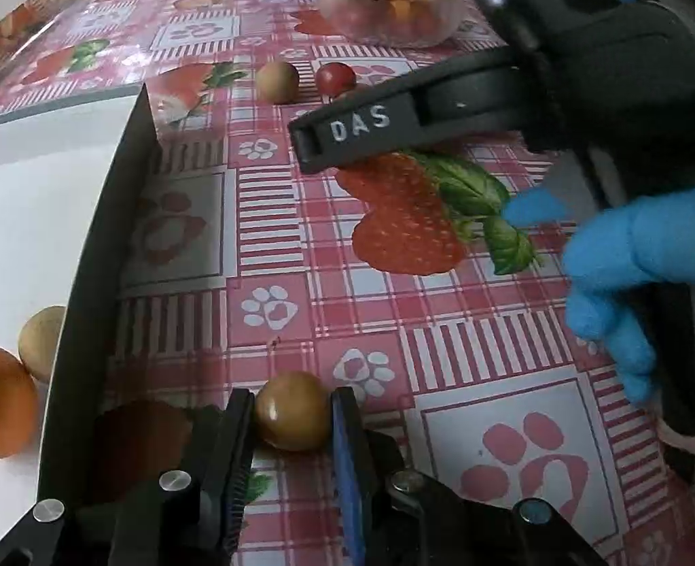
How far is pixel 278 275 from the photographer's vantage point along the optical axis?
0.157 m

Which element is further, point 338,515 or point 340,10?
point 340,10

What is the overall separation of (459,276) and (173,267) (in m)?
0.114

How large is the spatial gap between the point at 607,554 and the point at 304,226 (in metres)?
0.175

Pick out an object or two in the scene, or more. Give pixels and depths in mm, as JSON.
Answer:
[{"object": "small brownish fruit", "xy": [293, 410], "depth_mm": 107}]

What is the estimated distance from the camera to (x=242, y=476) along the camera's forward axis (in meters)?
0.089

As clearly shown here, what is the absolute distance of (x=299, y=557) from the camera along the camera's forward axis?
10.2 centimetres

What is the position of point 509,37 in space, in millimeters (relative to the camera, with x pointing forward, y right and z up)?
(79, 39, 55)

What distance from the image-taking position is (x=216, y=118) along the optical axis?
219mm

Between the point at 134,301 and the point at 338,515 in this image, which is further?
the point at 134,301

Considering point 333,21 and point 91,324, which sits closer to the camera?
point 91,324

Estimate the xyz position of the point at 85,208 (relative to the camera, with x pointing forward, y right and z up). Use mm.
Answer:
(168, -122, 36)

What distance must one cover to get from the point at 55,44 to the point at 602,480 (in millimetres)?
549

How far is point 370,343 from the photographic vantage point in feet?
0.474

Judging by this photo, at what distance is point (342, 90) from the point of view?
227 mm

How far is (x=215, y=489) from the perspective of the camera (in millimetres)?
73

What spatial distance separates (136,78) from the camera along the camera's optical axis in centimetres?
25.1

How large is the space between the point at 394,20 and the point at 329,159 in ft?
0.644
